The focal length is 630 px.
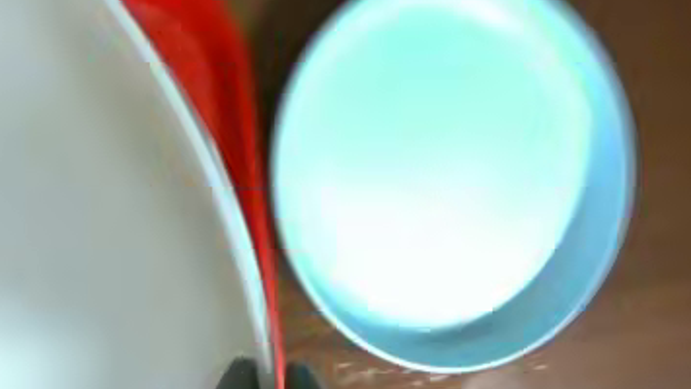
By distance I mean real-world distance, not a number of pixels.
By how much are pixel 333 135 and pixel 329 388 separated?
12.3cm

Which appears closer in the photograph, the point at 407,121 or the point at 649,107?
the point at 407,121

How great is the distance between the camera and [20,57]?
11.3 cm

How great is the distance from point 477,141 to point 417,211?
50 millimetres

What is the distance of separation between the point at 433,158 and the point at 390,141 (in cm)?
2.6

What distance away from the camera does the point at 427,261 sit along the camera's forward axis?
1.089 feet

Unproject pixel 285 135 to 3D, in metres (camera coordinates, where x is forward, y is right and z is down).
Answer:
(0.282, -0.028, -0.027)

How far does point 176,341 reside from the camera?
119 millimetres

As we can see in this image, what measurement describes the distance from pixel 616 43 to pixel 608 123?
2.39 inches

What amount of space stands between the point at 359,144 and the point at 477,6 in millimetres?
96

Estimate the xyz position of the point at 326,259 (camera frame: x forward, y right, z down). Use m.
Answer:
(0.306, -0.010, 0.031)

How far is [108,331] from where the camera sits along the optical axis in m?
0.13

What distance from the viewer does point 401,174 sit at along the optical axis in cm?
32.5

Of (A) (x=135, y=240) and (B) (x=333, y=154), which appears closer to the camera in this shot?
(A) (x=135, y=240)

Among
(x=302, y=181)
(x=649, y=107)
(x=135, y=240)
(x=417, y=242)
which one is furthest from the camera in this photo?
(x=649, y=107)

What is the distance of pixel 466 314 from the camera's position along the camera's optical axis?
1.116 feet

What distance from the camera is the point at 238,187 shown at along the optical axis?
0.29 m

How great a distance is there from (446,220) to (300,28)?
4.86 inches

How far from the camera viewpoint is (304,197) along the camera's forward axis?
29.6 centimetres

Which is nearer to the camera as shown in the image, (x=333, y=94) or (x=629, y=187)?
(x=333, y=94)

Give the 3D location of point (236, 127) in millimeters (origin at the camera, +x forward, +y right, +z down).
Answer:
(289, -51, -31)

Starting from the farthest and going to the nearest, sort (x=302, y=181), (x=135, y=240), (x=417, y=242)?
(x=417, y=242)
(x=302, y=181)
(x=135, y=240)

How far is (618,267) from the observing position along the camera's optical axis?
38.5 cm
